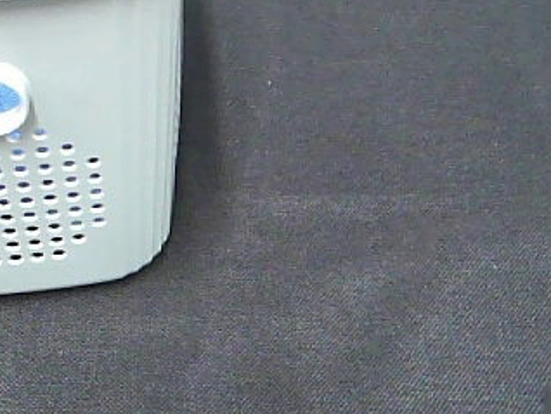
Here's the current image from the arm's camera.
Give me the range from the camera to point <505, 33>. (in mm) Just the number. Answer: 606
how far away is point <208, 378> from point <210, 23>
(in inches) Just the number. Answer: 11.0
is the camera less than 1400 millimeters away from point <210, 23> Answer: yes
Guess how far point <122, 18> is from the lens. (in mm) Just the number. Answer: 305
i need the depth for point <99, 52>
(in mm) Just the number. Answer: 313
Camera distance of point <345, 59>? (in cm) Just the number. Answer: 57.3
